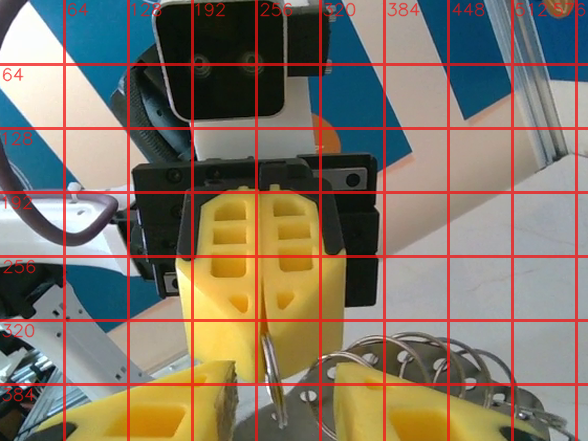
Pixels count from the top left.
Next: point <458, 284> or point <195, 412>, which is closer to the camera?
Point <195, 412>.

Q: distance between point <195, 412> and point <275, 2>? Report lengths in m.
About 0.119 m.

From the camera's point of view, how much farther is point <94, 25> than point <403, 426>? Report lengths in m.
About 0.555 m.

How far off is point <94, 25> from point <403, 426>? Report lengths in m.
About 0.727 m.

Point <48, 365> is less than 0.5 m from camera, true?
No.

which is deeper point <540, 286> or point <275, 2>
Point <540, 286>.

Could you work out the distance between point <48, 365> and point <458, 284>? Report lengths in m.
About 1.149 m.

